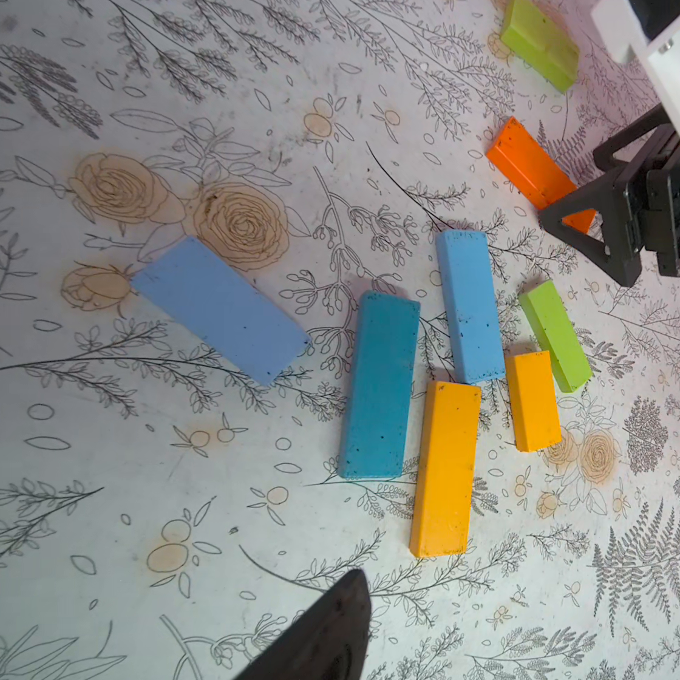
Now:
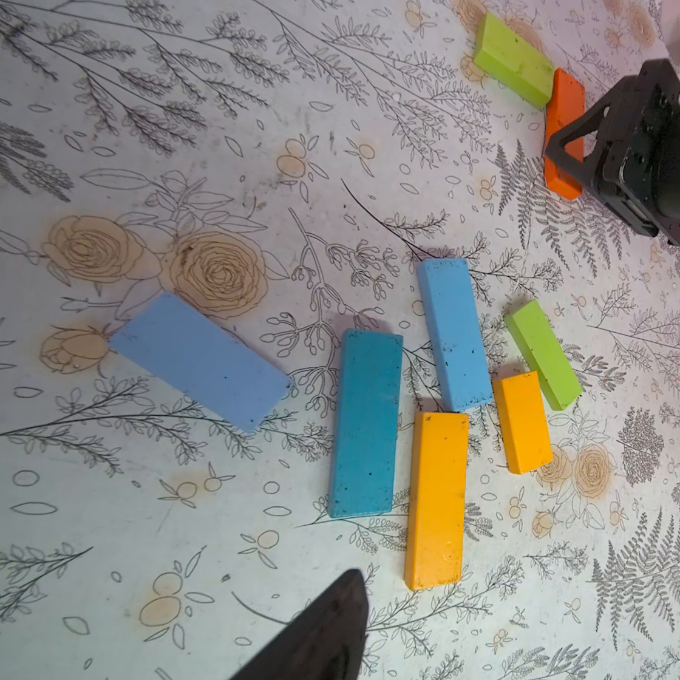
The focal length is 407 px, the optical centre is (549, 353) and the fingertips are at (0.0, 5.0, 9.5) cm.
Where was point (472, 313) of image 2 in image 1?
[489, 288]
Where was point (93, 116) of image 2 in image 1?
[125, 56]
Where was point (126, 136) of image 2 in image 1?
[157, 79]
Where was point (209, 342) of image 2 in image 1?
[231, 292]
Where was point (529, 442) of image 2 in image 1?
[538, 421]
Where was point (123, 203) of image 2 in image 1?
[151, 145]
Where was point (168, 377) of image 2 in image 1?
[188, 323]
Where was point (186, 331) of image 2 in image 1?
[208, 278]
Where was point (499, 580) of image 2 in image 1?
[502, 557]
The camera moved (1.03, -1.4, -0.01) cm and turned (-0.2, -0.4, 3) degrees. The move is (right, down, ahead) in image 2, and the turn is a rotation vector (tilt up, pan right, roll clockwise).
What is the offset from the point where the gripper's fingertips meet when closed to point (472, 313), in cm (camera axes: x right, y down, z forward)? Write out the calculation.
In image 1: (489, 288)
Lens distortion: small
With the camera's turn undone = (489, 288) rotated by (0.2, 0.4, -3) degrees = (489, 290)
Disparity in y = 290 − 313 = -23 px
Pixels from centre = 290 − 353 = -63 px
Depth = (focal length × move down − pixels from centre × move ahead) ÷ disparity = (407 × (-1.4) − (-63) × (-0.01)) ÷ (-23) = (-569.8 − 0.63) ÷ (-23) = -570.43 ÷ (-23) = 24.8 cm
Right of the camera = (x − centre x) × depth ÷ focal length = (472 − 549) × 24.8 ÷ 407 = -4.7 cm
Down from the camera = (y − centre y) × depth ÷ focal length = (313 − 353) × 24.8 ÷ 407 = -2.4 cm
From the fingertips = (right, down, depth) − fingertips = (-4.7, -2.4, 24.8) − (0.0, 5.0, 9.5) = (-4.7, -7.4, 15.3) cm
Between the fingers? no
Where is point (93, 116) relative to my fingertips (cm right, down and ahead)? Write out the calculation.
In image 1: (125, 56)
Lens distortion: small, but non-square pixels can throw off triangulation
Depth ≈ 17.1 cm
Right of the camera ≈ -19.2 cm
Down from the camera ≈ -9.4 cm
From the fingertips = (right, down, depth) − fingertips = (-19.2, -9.4, 17.1) − (0.0, 5.0, 9.5) = (-19.2, -14.4, 7.6) cm
Between the fingers? no
